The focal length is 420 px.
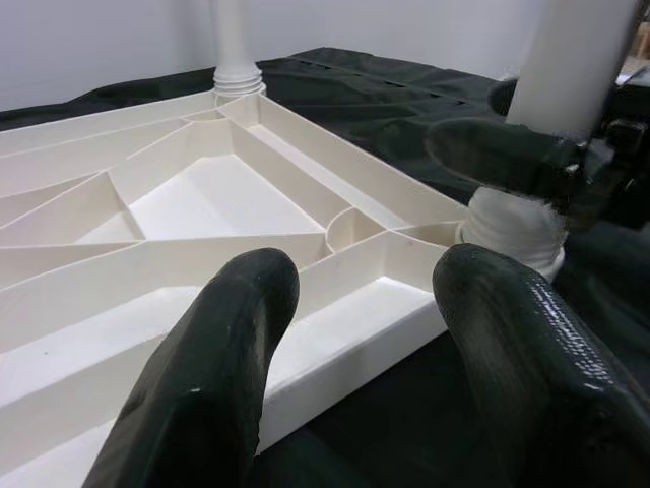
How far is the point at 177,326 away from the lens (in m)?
0.068

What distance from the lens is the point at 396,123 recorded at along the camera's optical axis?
1.341 ft

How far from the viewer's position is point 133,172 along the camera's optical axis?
0.289 m

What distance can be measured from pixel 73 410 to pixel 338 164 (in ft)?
0.720

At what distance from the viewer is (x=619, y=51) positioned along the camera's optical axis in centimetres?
13.5

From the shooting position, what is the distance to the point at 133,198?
11.52 inches

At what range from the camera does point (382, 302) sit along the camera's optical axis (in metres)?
0.197

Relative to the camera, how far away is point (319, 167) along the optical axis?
321mm

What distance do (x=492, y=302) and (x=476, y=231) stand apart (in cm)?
11.8

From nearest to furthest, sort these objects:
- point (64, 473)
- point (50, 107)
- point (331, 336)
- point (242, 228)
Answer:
point (64, 473) → point (331, 336) → point (242, 228) → point (50, 107)

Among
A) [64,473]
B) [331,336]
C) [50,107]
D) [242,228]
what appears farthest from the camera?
[50,107]

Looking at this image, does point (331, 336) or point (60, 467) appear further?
point (331, 336)

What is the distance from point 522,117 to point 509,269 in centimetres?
10.4

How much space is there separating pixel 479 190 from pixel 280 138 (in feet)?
0.719

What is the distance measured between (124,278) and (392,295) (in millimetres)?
133

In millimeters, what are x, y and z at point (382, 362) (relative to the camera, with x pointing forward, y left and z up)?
(174, -23, -50)

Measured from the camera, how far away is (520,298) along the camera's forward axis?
68 mm

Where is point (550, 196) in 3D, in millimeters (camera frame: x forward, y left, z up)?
(149, -81, 17)

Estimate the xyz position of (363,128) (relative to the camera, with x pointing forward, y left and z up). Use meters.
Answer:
(0.410, -0.035, 0.114)

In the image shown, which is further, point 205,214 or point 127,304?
point 205,214

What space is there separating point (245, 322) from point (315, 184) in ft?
0.658

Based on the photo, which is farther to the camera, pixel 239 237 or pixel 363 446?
pixel 239 237

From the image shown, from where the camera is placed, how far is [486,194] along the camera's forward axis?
6.94 inches
